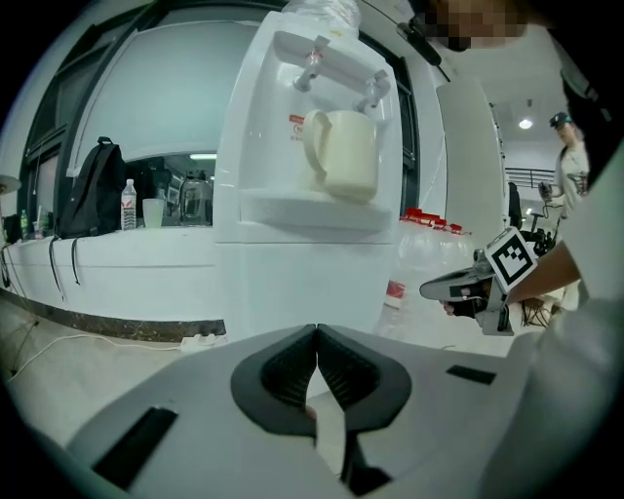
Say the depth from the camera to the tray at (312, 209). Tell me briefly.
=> About 153 millimeters.
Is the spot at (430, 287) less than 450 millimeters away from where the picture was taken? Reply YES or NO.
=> YES
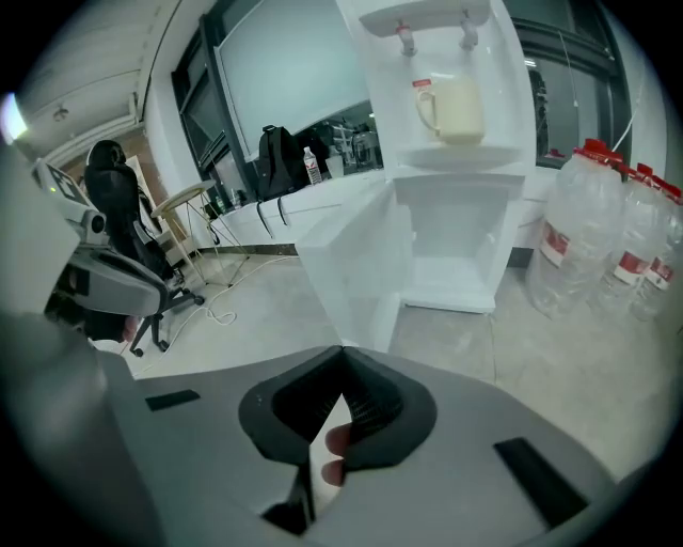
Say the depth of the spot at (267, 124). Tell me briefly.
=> About 906 millimeters.
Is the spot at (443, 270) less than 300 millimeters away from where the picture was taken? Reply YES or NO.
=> NO
